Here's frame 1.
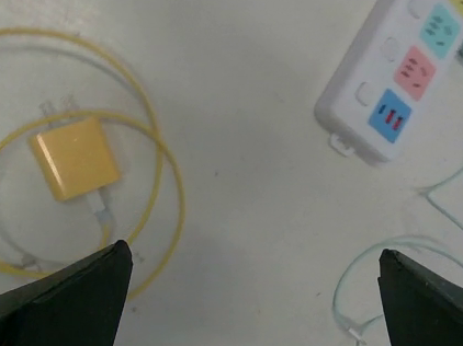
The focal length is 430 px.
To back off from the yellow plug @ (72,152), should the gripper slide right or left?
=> right
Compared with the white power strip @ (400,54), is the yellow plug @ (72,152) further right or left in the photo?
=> left
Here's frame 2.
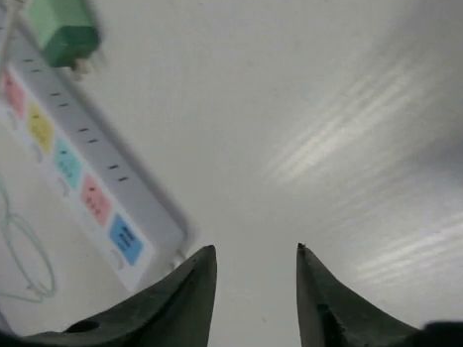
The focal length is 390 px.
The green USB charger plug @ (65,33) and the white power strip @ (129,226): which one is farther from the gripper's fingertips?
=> the green USB charger plug
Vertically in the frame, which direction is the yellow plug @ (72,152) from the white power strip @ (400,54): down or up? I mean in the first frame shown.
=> down
